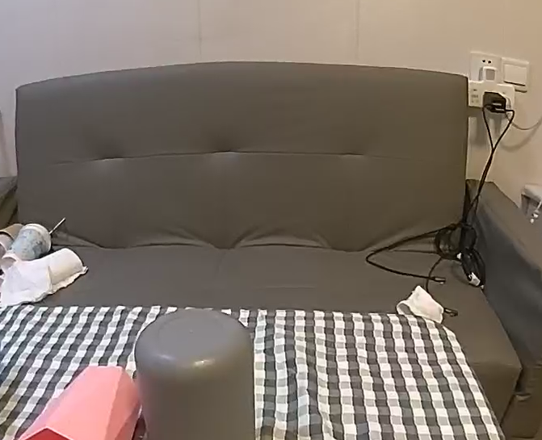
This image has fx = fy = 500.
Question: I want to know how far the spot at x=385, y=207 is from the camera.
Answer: approximately 1191 mm

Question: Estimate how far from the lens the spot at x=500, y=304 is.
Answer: approximately 935 mm

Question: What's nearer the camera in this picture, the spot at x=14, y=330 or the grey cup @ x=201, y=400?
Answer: the grey cup @ x=201, y=400

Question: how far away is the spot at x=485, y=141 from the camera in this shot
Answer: approximately 1235 mm

